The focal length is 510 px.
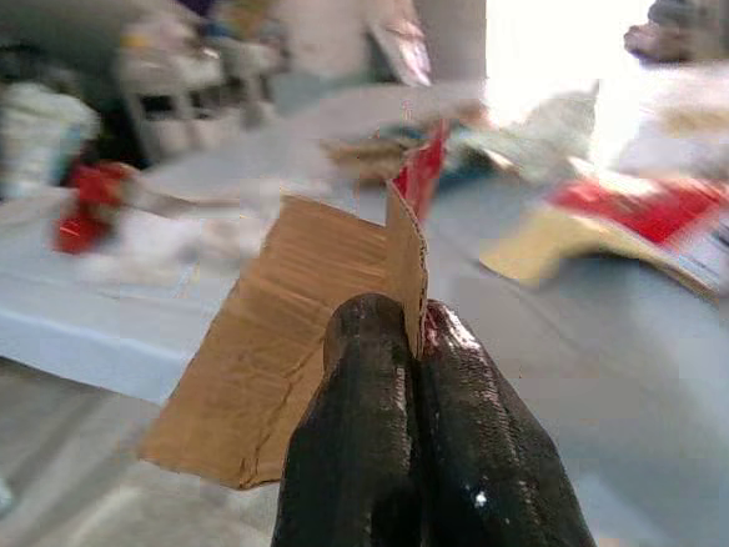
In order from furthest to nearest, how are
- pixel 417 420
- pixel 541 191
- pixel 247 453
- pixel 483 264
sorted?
pixel 541 191 → pixel 483 264 → pixel 247 453 → pixel 417 420

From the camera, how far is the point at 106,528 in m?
0.95

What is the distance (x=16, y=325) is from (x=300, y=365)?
228mm

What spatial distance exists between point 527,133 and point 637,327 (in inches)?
7.46

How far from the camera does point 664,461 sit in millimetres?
153

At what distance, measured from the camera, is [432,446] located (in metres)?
0.06

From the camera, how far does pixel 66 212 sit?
0.35 meters

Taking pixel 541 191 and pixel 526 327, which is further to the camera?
pixel 541 191

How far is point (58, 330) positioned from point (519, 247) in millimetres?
249

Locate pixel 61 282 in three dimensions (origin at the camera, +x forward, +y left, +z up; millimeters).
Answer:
(310, 187, -6)

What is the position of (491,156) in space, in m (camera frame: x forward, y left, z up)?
(0.361, -0.090, 0.083)

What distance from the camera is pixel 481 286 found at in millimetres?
253

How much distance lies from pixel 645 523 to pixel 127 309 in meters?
0.25

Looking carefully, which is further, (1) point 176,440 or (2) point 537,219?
(2) point 537,219

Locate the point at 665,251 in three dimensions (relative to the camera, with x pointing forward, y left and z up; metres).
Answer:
(0.237, -0.142, 0.010)

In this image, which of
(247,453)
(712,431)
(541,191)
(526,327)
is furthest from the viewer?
(541,191)

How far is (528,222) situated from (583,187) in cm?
4.2

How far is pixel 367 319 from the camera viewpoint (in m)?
0.08

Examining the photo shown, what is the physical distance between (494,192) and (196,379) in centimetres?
28.6

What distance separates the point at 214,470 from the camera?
4.15 inches

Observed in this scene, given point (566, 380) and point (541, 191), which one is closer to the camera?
point (566, 380)

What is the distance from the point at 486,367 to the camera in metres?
0.07

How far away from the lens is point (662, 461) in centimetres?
15.3
